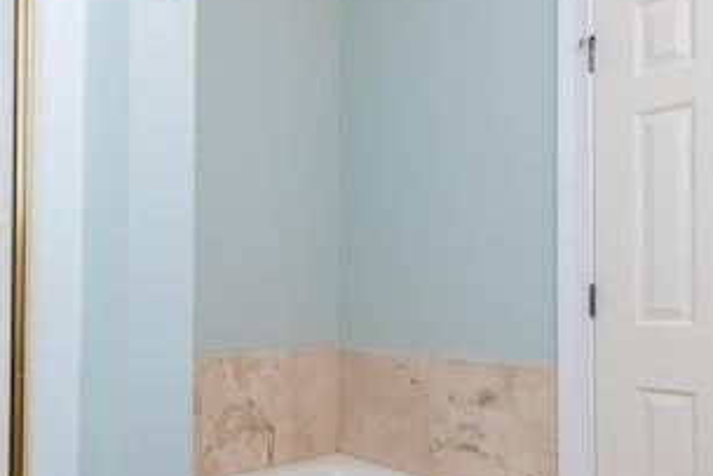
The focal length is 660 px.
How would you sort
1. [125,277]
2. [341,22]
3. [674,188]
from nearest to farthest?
[125,277] < [674,188] < [341,22]

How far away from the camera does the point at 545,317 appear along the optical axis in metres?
2.15

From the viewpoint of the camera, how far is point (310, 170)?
8.48ft

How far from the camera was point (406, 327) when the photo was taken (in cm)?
244

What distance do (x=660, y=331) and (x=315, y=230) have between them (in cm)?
117

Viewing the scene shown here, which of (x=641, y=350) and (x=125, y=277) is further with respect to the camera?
(x=641, y=350)

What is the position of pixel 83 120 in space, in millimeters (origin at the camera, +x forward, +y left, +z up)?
(1039, 444, 193)

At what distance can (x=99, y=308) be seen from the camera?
0.99 metres

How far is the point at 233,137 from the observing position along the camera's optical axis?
2313mm

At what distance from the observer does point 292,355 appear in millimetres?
2421

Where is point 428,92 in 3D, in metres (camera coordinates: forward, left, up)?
(2.48, -0.22, 0.49)

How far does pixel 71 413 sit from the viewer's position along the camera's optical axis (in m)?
0.99

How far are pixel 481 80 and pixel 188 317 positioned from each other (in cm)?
159

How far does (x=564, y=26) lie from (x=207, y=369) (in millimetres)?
1473

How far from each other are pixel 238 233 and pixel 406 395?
0.82 meters

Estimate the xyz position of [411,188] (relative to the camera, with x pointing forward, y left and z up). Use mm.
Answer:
(2485, -172, 163)

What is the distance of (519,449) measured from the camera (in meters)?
2.12

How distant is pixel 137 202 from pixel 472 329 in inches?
60.1

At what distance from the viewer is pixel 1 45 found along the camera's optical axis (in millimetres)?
1118

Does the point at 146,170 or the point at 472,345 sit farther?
the point at 472,345

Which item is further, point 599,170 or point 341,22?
point 341,22

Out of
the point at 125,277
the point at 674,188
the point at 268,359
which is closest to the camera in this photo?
the point at 125,277

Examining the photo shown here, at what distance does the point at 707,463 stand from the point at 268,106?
1.68 m
